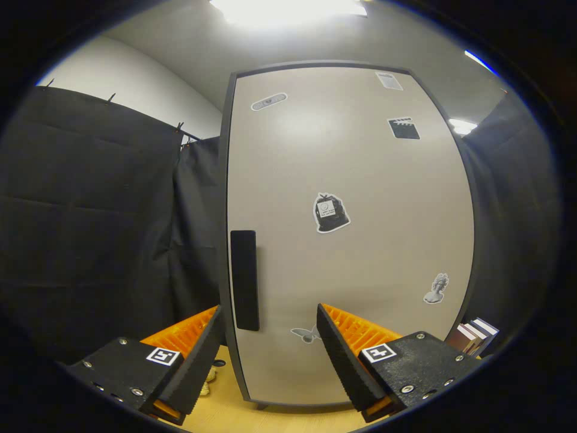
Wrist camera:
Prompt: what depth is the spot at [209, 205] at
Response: 108.3 cm

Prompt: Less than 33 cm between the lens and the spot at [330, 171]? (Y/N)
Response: Y

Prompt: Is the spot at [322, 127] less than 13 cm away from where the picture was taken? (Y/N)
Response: N

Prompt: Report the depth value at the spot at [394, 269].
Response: 18.4 cm

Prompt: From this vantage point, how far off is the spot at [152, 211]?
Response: 97.2 cm

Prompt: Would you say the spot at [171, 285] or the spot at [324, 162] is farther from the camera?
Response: The spot at [171, 285]

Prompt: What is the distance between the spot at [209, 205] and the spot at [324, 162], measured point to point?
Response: 100.2 cm

